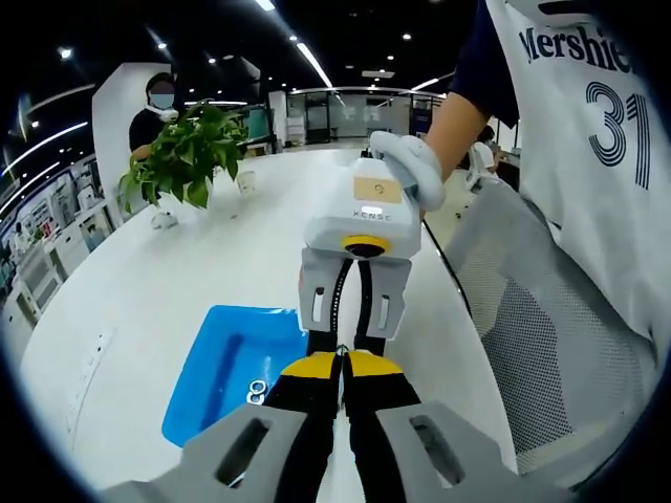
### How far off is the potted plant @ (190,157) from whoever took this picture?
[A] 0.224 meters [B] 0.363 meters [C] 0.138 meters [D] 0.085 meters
[B]

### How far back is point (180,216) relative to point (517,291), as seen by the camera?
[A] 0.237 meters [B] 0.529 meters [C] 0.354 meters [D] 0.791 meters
[C]

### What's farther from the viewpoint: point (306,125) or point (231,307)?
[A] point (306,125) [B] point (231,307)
[A]

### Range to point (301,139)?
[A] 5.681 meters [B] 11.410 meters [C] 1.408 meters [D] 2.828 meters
[A]

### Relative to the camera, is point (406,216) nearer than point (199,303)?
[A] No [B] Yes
[B]

